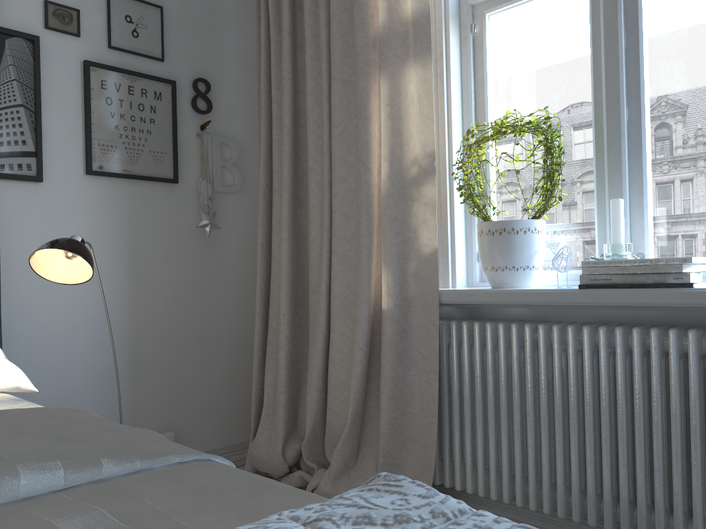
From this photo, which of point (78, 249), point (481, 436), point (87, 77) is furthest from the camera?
point (87, 77)

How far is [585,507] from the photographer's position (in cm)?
170

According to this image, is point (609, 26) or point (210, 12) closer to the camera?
point (609, 26)

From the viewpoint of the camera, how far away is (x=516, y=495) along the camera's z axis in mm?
1805

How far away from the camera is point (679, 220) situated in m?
1.73

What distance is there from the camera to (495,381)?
1.89 m

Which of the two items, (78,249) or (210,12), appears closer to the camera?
(78,249)

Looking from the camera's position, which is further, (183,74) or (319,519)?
(183,74)

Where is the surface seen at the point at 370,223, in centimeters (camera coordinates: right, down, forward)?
(6, -17, 200)

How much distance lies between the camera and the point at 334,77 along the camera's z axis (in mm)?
2139

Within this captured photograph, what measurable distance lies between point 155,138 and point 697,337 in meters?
1.99

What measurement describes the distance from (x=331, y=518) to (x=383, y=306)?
1.50m

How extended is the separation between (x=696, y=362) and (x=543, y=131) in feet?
2.58

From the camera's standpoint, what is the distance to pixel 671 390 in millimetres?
1505

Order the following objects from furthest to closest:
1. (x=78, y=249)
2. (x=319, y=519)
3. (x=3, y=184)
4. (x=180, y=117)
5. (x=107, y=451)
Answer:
(x=180, y=117) > (x=3, y=184) > (x=78, y=249) > (x=107, y=451) > (x=319, y=519)

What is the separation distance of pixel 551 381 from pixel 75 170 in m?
1.77

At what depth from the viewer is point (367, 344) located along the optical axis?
6.58 feet

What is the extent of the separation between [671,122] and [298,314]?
54.1 inches

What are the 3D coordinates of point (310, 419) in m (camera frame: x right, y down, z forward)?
(-0.15, 0.51, 2.17)

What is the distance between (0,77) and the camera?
202 centimetres

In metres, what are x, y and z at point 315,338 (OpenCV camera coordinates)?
(-0.13, 0.22, 2.18)

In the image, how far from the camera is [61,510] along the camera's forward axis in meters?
0.68

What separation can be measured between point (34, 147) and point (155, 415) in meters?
1.08
